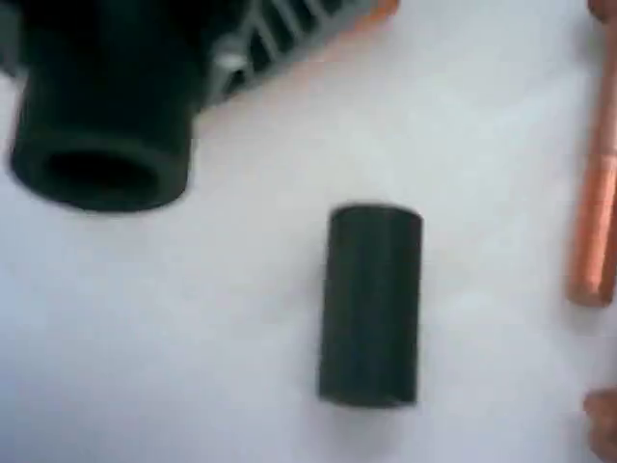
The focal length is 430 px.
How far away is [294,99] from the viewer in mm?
177

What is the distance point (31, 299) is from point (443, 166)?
185 millimetres

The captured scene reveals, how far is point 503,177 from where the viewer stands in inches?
7.25

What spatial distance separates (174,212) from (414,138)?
107mm

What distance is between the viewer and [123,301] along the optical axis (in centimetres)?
18.8

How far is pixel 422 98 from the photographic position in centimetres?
17.8

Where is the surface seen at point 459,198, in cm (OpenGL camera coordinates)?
(6.0, 1.4, -18.5)

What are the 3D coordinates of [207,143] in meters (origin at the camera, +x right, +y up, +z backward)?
(-0.047, 0.037, -0.181)

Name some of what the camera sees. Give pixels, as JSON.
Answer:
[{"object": "black sleeve", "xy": [101, 145]}, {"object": "loose sleeve", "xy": [371, 304]}, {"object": "bolt", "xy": [598, 213]}]

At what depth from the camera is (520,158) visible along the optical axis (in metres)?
0.183

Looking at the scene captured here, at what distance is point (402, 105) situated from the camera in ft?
0.585

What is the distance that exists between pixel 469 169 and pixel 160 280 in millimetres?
141

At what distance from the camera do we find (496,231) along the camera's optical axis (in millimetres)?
188

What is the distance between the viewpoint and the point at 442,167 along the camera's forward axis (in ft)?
0.601
